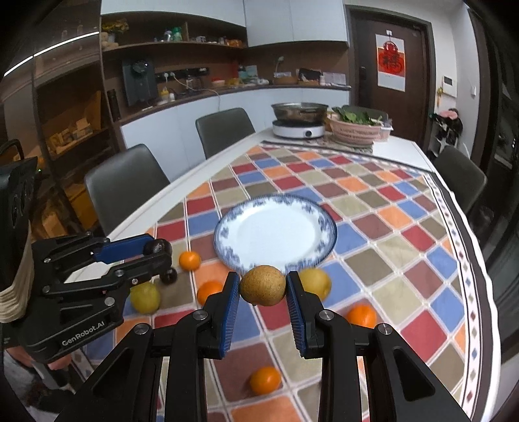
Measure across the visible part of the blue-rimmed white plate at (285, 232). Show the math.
True span ≈ 21.6 cm
Opposite edges: (214, 234), (336, 232)
Span in the image = sqrt((336 - 214)^2 + (234 - 232)^2) = 122 px
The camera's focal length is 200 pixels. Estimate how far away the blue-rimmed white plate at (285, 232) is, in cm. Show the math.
Depth = focal length * true span / span in the image = 200 * 21.6 / 122 = 35.4 cm
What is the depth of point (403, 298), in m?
0.227
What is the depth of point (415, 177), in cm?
50.8
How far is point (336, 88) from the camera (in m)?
1.492
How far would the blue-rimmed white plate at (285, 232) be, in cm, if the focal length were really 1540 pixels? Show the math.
Depth = focal length * true span / span in the image = 1540 * 21.6 / 122 = 272.7 cm
